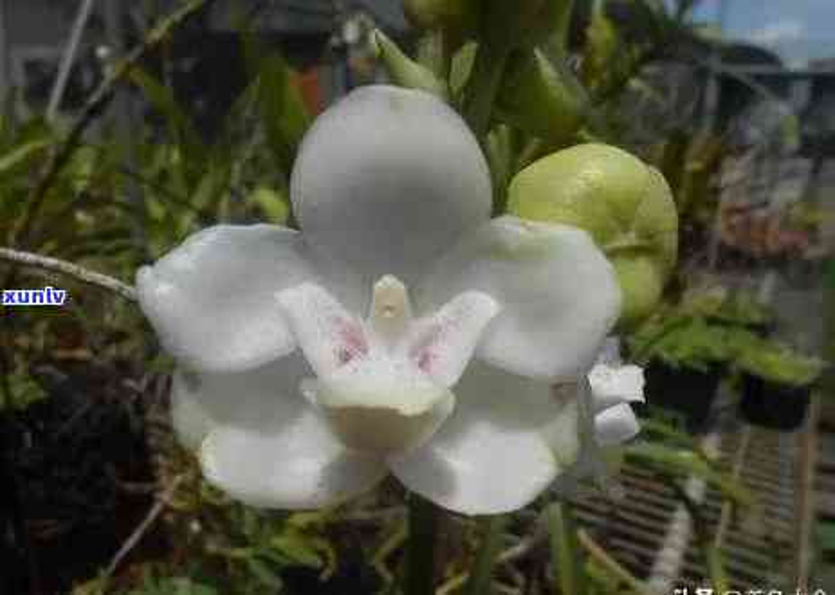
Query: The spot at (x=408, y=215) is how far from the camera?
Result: 5.6 in
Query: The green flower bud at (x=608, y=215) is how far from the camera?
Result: 5.6 in
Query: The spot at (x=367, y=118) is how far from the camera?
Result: 5.3 in
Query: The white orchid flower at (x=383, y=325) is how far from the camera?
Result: 5.7 in
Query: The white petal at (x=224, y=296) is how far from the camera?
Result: 5.5 in
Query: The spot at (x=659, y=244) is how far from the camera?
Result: 5.7 in
